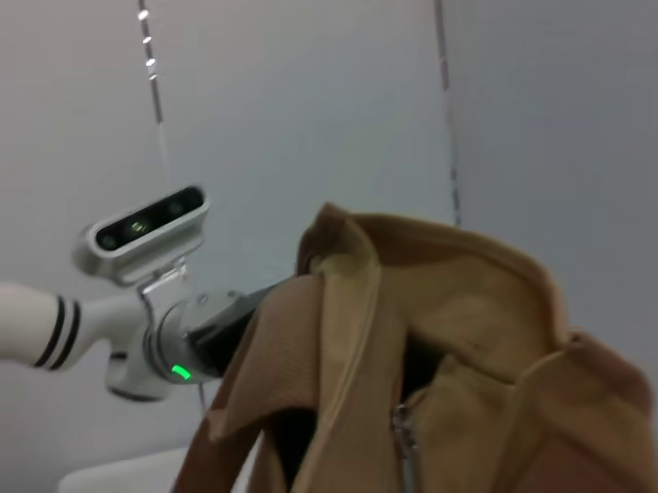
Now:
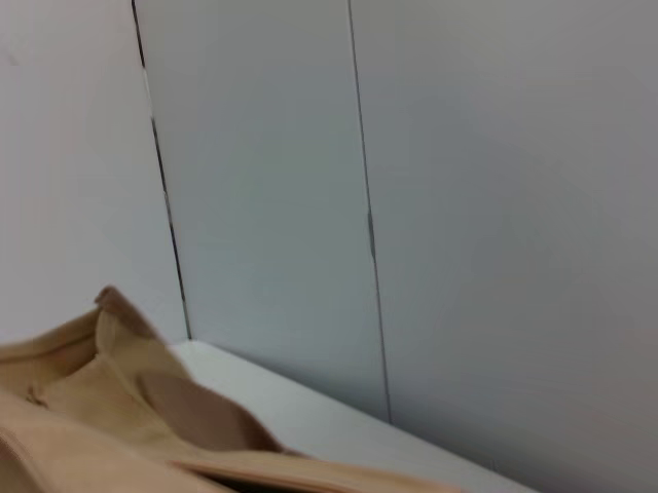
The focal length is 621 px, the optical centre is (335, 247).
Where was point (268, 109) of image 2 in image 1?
[588, 163]
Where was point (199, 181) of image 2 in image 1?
[497, 230]
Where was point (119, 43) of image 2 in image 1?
[429, 97]
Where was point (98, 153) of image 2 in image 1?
[402, 200]
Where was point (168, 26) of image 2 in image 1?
[479, 79]
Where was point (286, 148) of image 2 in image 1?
[606, 204]
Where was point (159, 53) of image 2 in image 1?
[467, 105]
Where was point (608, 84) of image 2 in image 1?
out of view
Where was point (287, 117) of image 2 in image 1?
[611, 173]
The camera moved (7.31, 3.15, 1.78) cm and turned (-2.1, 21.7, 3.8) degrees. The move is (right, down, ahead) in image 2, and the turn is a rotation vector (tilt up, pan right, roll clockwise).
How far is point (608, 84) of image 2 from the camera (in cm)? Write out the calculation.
Match in image 1: out of view, so can't triangulate
Depth by eye ≈ 43.9 cm
